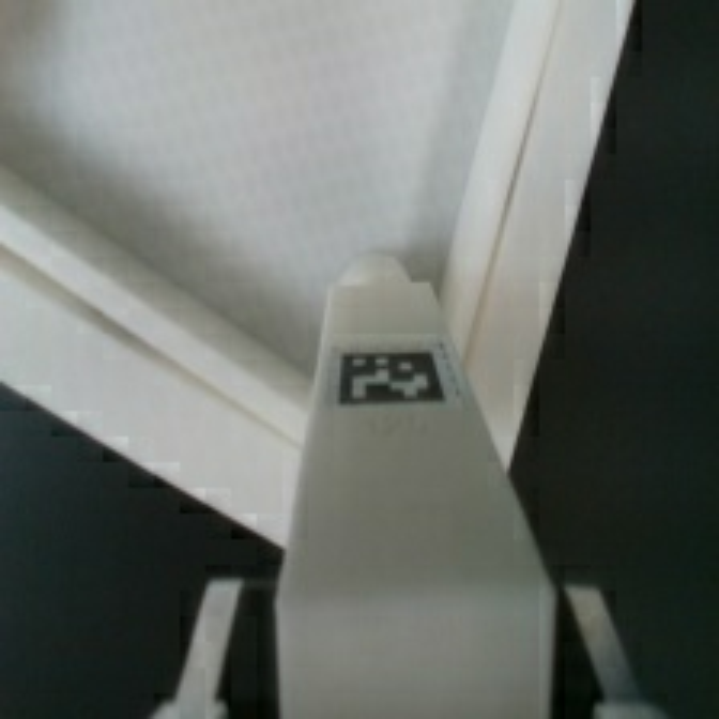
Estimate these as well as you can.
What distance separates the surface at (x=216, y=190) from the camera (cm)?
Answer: 18.0 cm
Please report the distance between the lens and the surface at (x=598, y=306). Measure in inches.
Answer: 7.6 in
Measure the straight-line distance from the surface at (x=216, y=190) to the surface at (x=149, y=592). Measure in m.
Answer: 0.094 m
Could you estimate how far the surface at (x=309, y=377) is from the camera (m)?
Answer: 0.189 m
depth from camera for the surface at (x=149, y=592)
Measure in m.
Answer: 0.202 m
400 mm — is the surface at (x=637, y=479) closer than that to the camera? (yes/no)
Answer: yes
